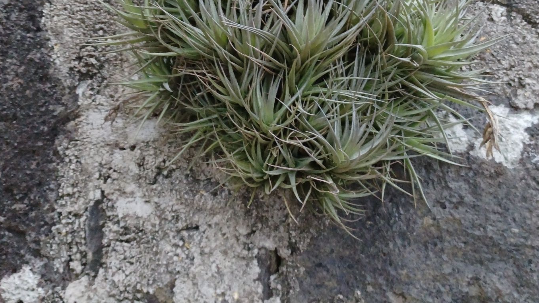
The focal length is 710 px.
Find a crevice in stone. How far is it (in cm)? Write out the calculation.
Pixel: (95, 235)
Edges: (92, 275), (100, 191)
Span in the image = sqrt((100 - 92)^2 + (275 - 191)^2) = 84 px
True span: about 5.4 cm
Distance from the camera = focal length * true span / span in the image = 710 * 5.4 / 84 = 45.6 cm
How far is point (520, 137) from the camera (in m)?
0.455
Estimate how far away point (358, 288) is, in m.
0.443
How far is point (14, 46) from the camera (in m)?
0.462
